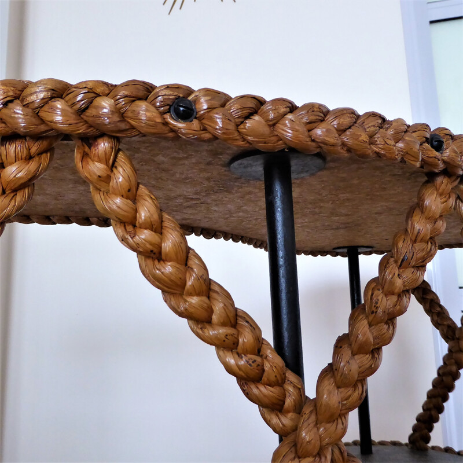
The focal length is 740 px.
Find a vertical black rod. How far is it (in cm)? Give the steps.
Location: (283, 260)
Edges: (276, 156), (293, 371)
Apparent size = sqrt((293 - 276)^2 + (371 - 156)^2) = 216 px
Physical size ≈ 19.0 cm
Depth = focal length * physical size / apparent size = 740 * 19.0 / 216 = 65.1 cm
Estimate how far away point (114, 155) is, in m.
0.548
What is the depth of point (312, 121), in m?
0.573
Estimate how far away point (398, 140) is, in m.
0.613
